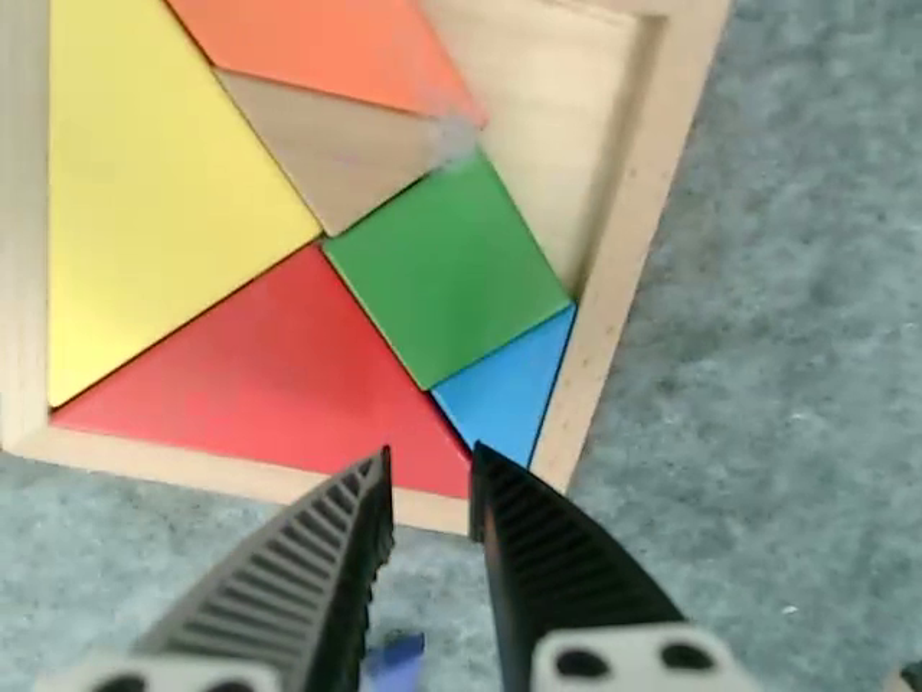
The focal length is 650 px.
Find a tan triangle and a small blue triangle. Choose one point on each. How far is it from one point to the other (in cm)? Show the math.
Tan triangle: pixel (333, 144), depth ≈ 11.1 cm
Small blue triangle: pixel (504, 391), depth ≈ 14.0 cm
Gap across the image ≈ 5.4 cm
Depth gap = 14.0 - 11.1 = 2.9 cm
Distance = √(gap across the image² + depth gap²) = √(5.4² + 2.9²) = 6.1 cm
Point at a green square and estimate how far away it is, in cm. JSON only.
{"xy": [440, 265], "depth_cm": 12.4}
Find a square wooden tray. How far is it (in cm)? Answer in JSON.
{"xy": [634, 260], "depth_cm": 12.4}
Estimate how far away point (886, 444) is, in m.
0.161
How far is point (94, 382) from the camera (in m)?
0.129
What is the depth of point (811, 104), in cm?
11.5
